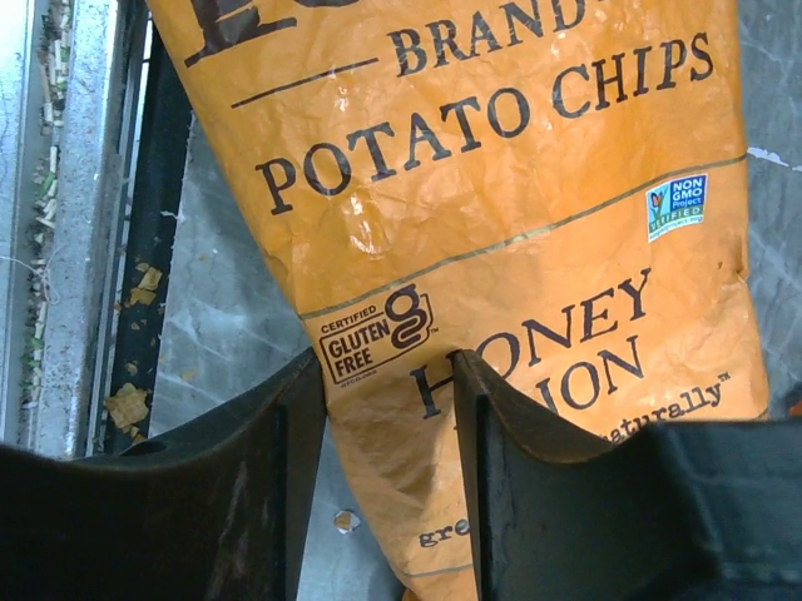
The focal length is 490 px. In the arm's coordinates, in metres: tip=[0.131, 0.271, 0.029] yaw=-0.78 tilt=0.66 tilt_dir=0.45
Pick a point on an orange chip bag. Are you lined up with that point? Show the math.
Orange chip bag: at (501, 214)
Going straight down, the gripper lands at: (400, 352)
Error right in the picture ≈ 0.026 m
Error up in the picture ≈ 0.042 m
Picture right, in the arm's axes = (cos(yaw), sin(yaw)) = (cos(-0.78), sin(-0.78)) = (0.711, -0.703)
Picture up, in the arm's axes = (-sin(yaw), cos(yaw)) = (0.703, 0.711)
Move = error right × picture right + error up × picture up = 0.026 × (0.711, -0.703) + 0.042 × (0.703, 0.711) = (0.048, 0.012) m
Target = tip + move = (0.131, 0.271) + (0.048, 0.012) = (0.179, 0.283) m
Distance to move = √(0.048² + 0.012²) = 0.049 m
Lined up (within 0.02 m)? 0.049 ≥ 0.02, so no
